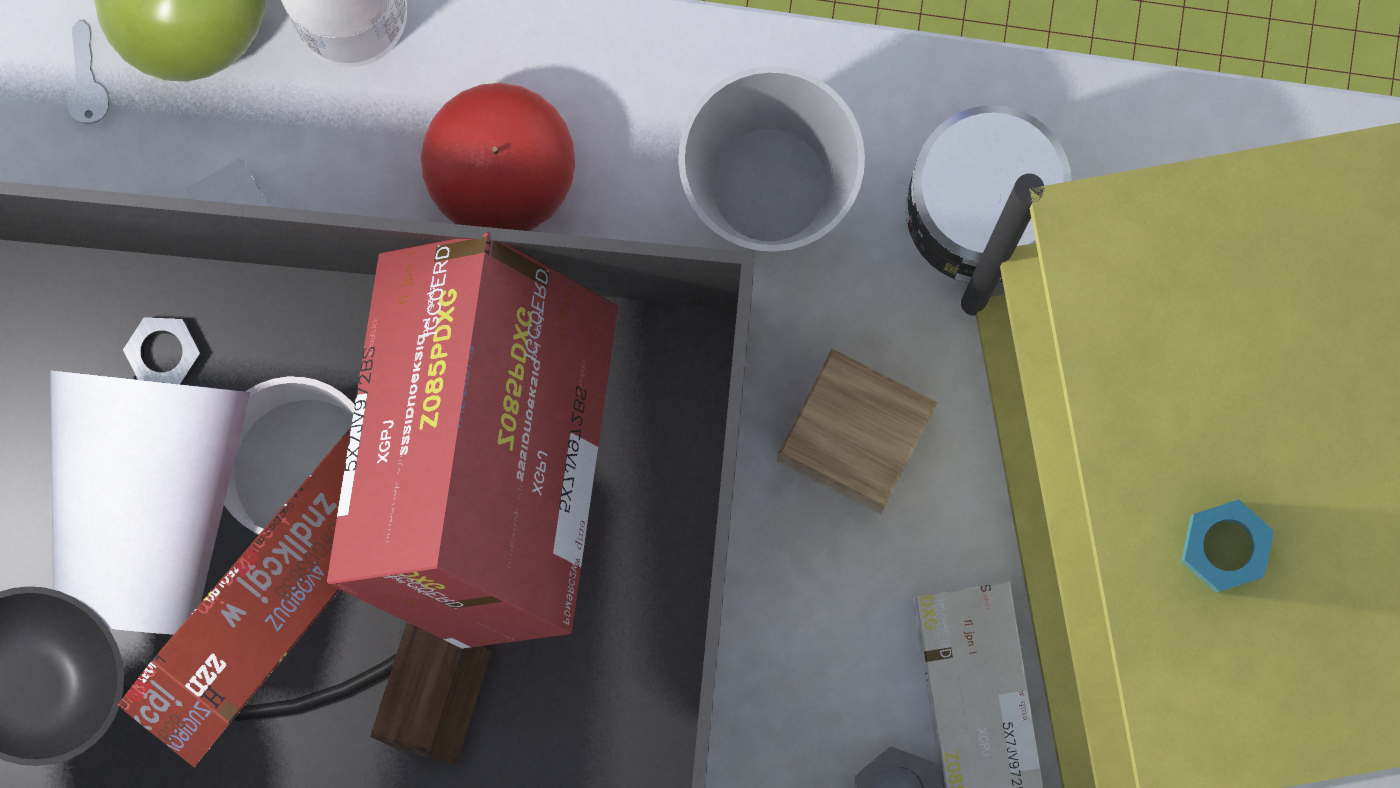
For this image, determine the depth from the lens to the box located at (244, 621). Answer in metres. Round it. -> 2.5
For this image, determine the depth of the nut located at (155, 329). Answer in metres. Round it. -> 2.7
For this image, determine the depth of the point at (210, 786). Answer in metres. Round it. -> 2.7
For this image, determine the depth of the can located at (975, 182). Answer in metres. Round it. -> 2.6
